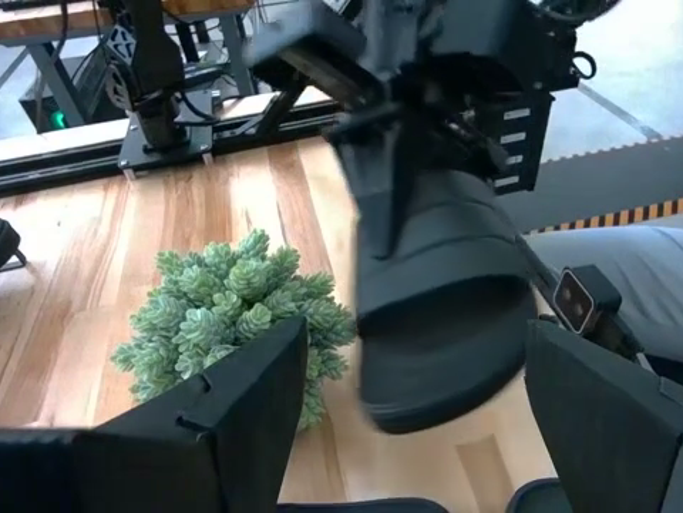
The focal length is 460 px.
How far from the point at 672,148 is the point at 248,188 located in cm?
211.4

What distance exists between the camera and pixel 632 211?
166.4 centimetres

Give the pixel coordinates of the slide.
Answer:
[443,319]

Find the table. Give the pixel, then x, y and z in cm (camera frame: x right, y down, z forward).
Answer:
(258, 193), at (-10.7, -8.2, 61.3)

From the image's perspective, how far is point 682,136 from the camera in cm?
203.0

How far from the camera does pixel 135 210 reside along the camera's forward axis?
61.6cm

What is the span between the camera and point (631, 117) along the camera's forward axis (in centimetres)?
219.9

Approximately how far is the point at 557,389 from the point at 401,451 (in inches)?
11.16

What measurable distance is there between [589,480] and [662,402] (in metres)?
0.02

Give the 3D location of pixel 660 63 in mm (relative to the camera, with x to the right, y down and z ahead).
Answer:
(1937, -1172, 2624)

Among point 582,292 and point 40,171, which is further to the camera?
point 40,171

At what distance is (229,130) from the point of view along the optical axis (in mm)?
706

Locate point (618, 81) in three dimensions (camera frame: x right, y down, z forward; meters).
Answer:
(1.581, -0.997, 2.496)

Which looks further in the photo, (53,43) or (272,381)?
(53,43)

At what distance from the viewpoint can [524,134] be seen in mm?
753

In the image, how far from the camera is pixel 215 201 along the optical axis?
61.0 cm

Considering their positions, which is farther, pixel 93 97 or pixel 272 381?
pixel 93 97

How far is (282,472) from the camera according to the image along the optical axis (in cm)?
8.9

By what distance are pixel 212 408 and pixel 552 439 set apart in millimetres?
64
